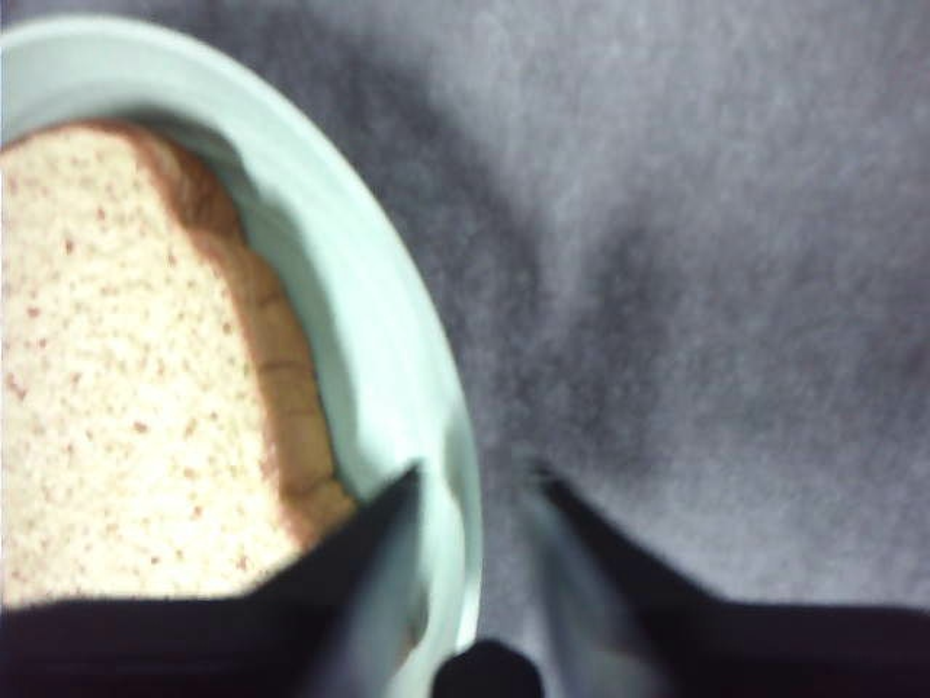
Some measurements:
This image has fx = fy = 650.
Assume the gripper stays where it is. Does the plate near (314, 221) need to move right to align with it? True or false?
True
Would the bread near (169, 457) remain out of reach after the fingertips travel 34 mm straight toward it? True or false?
True
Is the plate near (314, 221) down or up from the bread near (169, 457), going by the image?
up
